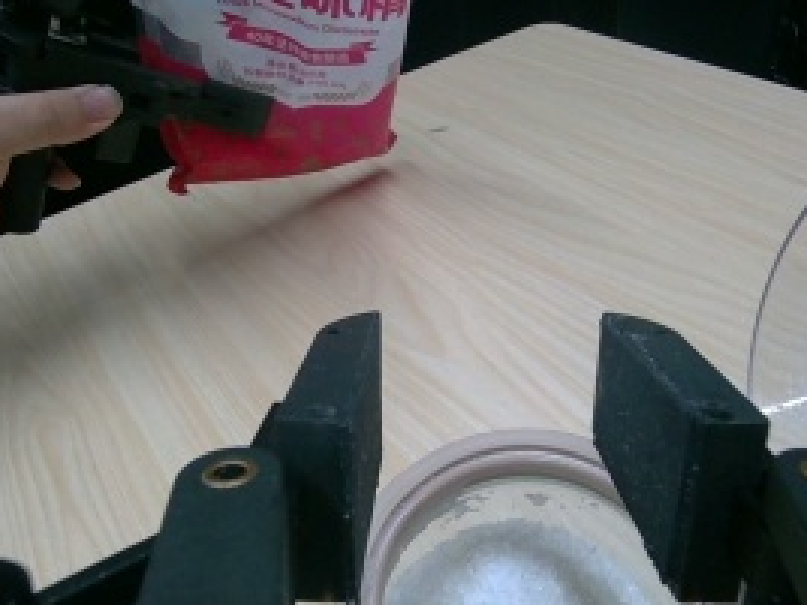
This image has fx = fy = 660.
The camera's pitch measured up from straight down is 50°.
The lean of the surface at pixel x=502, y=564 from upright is 65°.
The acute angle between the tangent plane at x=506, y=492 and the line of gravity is 32°.
